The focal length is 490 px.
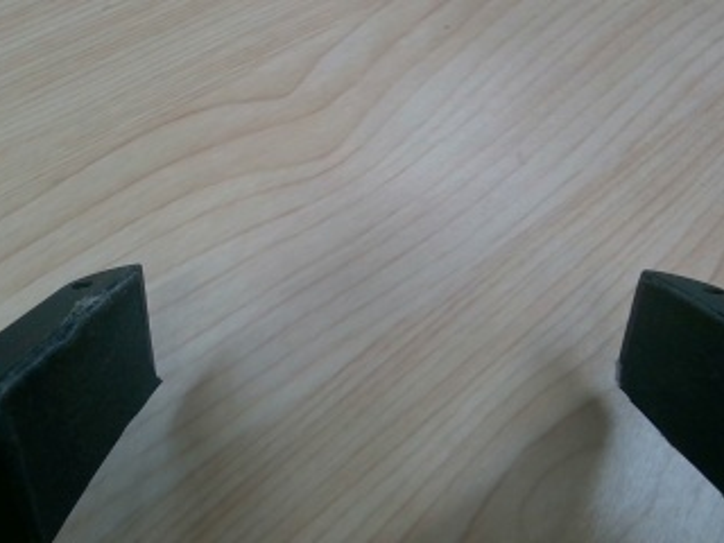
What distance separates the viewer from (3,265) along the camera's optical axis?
120 millimetres

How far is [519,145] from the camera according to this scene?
136mm

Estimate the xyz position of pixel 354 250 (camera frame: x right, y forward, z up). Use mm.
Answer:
(-2, 122, 5)

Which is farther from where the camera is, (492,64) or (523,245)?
(492,64)

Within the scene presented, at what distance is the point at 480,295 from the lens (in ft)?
0.384

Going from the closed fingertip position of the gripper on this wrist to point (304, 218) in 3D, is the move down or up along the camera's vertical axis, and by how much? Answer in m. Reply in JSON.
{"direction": "up", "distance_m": 0.021}

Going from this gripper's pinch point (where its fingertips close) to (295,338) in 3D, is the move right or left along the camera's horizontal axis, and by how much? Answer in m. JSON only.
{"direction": "left", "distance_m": 0.020}

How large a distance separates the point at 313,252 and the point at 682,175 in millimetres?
98

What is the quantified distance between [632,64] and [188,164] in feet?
0.433

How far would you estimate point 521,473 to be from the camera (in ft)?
0.329

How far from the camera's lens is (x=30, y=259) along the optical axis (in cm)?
12.1

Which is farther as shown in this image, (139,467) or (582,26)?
(582,26)

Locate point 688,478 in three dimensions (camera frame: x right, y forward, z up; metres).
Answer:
(0.065, 0.100, -0.041)

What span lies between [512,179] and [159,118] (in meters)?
0.101

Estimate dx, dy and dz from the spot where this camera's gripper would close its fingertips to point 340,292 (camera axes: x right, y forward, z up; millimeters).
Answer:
(-10, 3, 2)

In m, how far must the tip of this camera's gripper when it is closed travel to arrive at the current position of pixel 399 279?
0.009

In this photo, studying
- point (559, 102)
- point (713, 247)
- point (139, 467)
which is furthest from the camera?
point (559, 102)

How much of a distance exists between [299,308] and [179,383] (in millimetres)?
32

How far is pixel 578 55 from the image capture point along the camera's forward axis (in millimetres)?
149

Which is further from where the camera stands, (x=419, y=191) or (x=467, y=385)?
(x=419, y=191)

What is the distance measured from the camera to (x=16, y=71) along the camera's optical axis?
14.9 centimetres

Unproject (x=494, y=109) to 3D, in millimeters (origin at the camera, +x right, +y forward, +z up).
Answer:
(37, 141, 46)

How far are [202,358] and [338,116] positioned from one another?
0.252ft

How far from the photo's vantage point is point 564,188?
12.9cm

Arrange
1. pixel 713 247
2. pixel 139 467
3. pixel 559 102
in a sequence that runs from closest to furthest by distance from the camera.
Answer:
pixel 139 467 < pixel 713 247 < pixel 559 102

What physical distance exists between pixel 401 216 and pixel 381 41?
0.063 metres

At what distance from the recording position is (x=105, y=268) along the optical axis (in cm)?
12.0
